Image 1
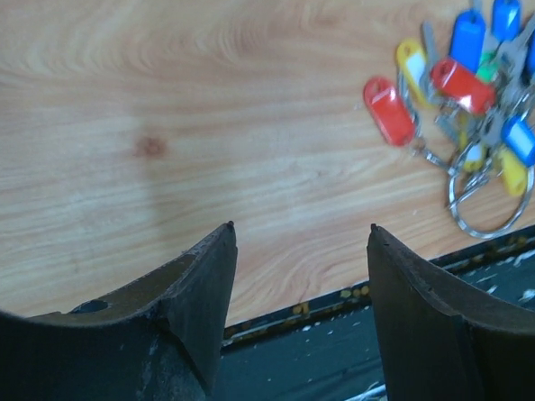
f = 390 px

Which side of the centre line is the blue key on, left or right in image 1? right
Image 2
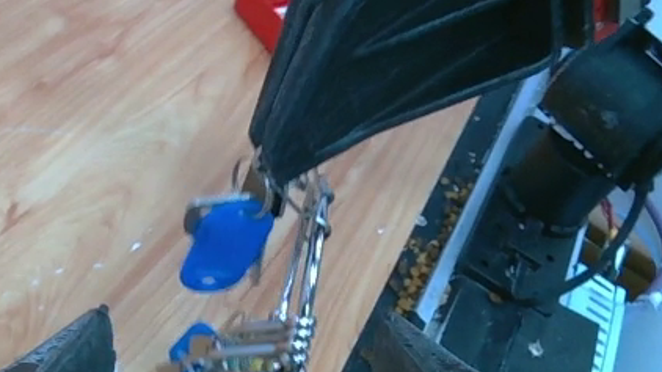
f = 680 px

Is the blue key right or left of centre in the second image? left
